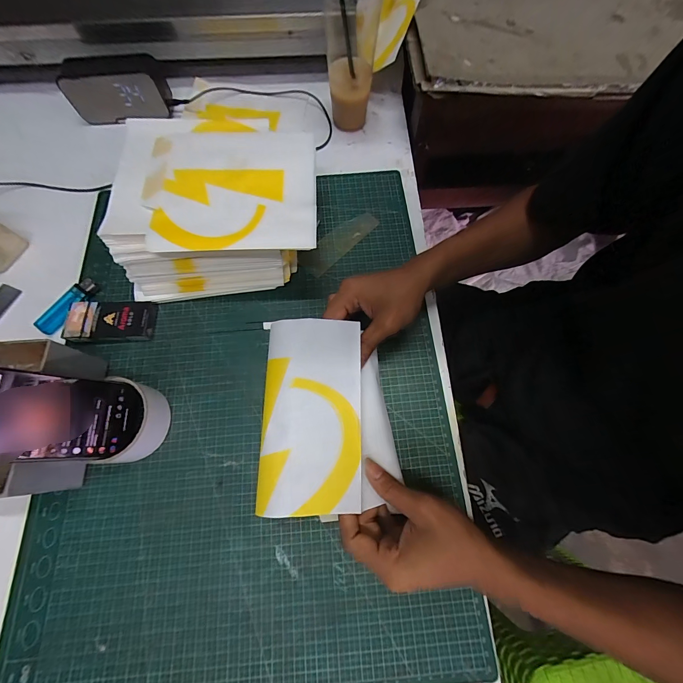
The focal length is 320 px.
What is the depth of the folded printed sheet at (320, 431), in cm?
30.4
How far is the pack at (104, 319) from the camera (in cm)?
39.1
